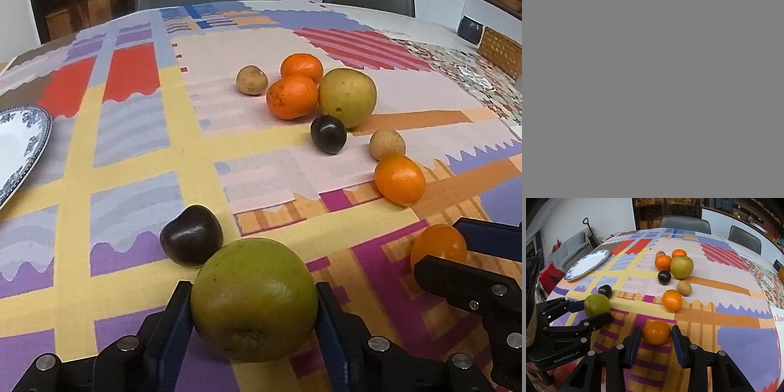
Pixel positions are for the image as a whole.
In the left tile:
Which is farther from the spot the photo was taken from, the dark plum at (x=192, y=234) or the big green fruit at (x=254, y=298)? dark plum
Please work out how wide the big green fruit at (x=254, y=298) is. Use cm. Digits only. 4.5
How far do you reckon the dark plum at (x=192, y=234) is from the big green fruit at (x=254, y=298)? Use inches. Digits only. 2.1
